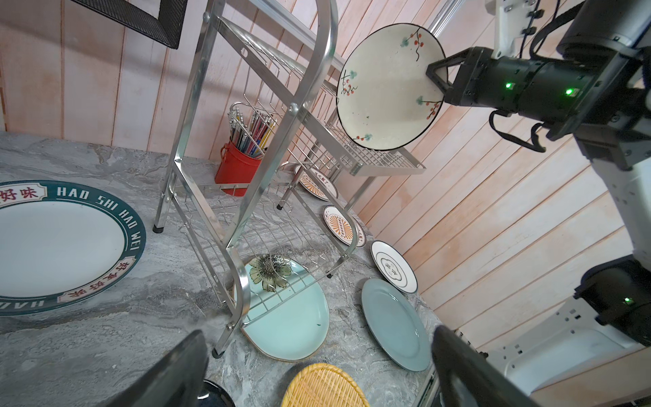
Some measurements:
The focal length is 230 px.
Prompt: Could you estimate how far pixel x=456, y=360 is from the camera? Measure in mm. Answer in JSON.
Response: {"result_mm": 77}

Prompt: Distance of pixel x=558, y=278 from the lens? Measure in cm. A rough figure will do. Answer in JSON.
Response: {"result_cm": 63}

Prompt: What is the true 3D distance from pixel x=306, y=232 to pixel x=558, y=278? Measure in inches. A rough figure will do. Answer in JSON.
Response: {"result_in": 28}

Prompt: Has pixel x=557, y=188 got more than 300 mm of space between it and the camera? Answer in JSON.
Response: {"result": true}

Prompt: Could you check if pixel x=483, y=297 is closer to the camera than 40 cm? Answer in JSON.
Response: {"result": false}

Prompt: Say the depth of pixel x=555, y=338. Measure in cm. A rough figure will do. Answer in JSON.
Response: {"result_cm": 38}

